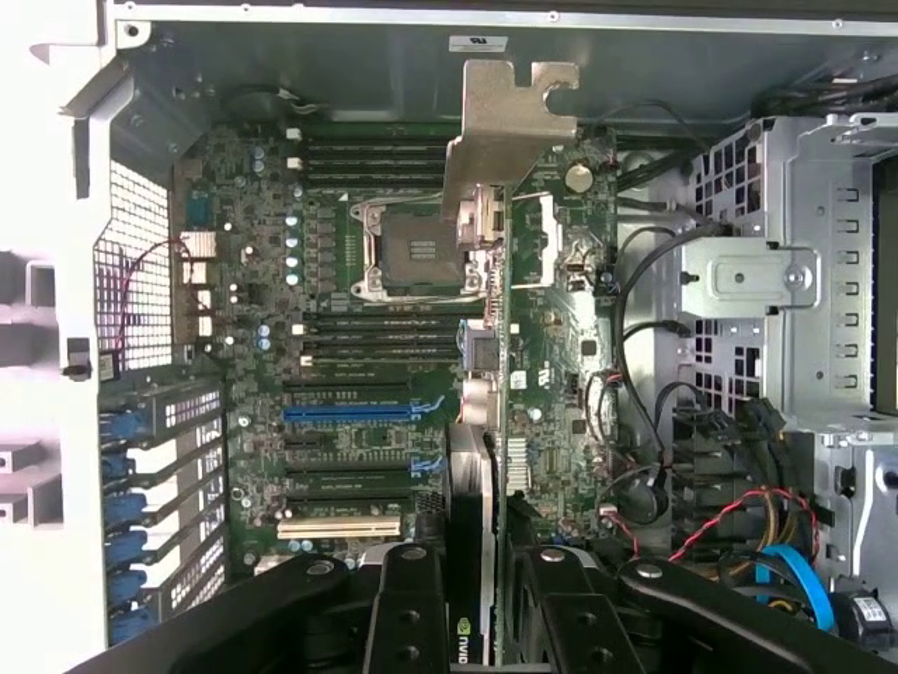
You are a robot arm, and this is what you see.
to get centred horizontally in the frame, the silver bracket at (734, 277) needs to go left.
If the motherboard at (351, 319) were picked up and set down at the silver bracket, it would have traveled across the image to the right.
